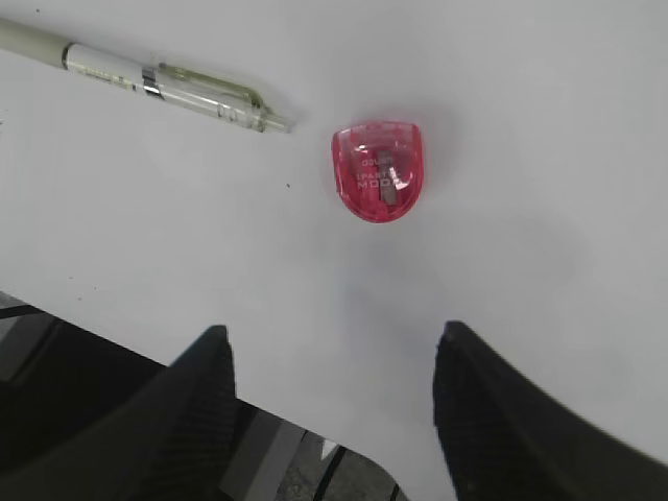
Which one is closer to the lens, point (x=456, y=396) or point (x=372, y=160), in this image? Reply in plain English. Depth-wise, of point (x=456, y=396) and point (x=372, y=160), the nearer is point (x=456, y=396).
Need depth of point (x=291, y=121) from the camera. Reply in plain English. Point (x=291, y=121) is at a depth of 0.22 metres.
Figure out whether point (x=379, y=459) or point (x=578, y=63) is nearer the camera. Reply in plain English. Depth-wise, of point (x=578, y=63) and point (x=379, y=459), the nearer is point (x=578, y=63).
